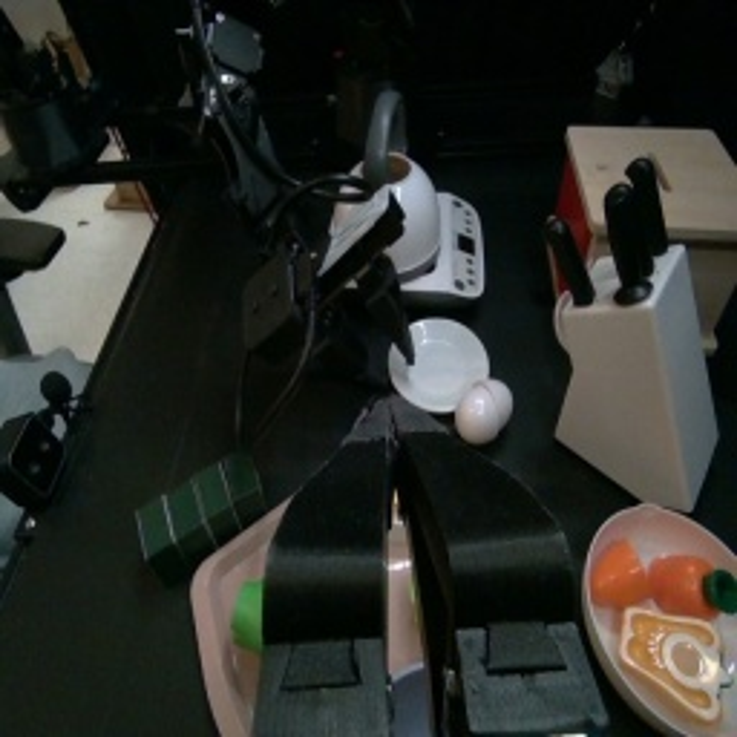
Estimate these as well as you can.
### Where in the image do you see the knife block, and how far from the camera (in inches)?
[640, 292], 11.7 inches

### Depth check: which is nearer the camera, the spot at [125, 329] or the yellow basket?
This photo doesn't show any yellow basket.

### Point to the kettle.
[418, 223]

